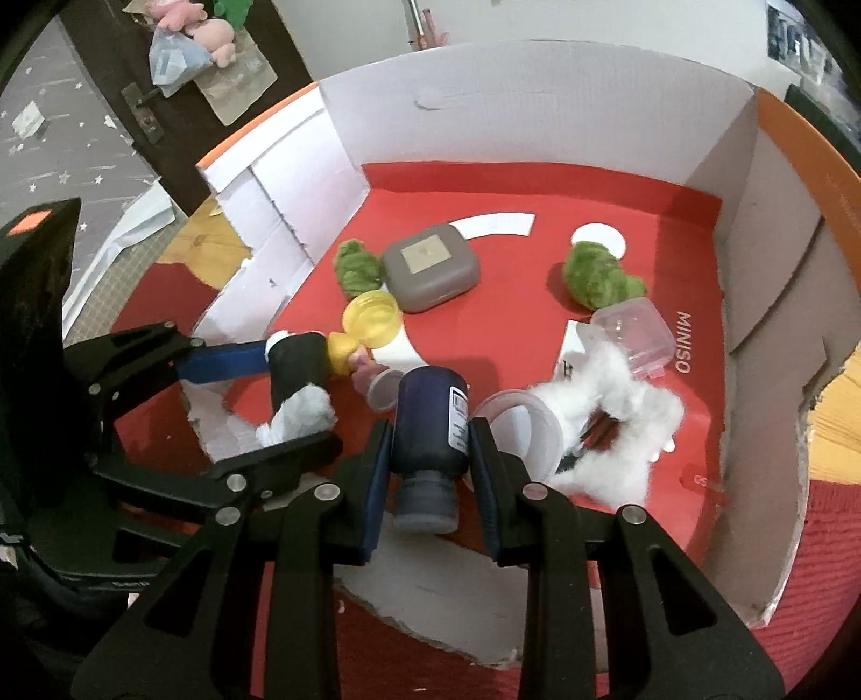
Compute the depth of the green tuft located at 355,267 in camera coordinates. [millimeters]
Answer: 174
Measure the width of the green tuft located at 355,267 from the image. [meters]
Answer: 0.028
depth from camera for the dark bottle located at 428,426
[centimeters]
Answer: 10.5
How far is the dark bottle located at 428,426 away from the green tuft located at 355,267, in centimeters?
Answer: 10.4
